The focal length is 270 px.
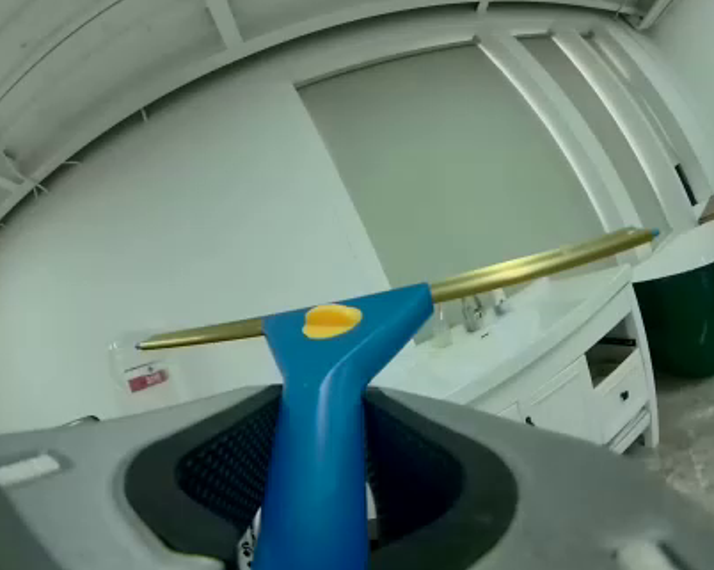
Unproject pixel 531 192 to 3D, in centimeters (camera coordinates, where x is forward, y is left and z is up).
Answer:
(140.4, -105.1, 52.6)

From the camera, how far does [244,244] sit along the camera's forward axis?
1.190m

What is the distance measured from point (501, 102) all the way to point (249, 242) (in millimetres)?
1819

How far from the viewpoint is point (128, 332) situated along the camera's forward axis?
974 millimetres

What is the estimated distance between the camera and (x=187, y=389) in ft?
3.725

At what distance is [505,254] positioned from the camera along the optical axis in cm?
136.6

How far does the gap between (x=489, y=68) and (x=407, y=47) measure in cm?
61.3

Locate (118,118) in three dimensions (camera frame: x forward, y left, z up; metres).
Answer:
(1.097, 1.476, 1.022)

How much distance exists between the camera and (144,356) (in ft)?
3.196

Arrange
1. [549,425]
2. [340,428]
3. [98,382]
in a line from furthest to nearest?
1. [98,382]
2. [549,425]
3. [340,428]

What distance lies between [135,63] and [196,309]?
152.1cm

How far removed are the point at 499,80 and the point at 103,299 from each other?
290.3cm

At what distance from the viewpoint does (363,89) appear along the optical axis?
56.11 inches

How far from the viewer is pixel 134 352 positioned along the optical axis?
945 mm

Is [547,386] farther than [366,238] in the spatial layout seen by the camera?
No

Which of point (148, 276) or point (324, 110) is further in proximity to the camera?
point (324, 110)

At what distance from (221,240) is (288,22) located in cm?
133.9

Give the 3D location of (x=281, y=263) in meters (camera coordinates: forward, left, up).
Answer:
(1.190, 0.346, 0.096)

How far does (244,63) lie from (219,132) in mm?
555

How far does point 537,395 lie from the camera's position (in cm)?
73.4

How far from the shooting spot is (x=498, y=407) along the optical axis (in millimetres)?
719

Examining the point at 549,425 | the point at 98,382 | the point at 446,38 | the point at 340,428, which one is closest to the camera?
the point at 340,428

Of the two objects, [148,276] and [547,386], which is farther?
[148,276]
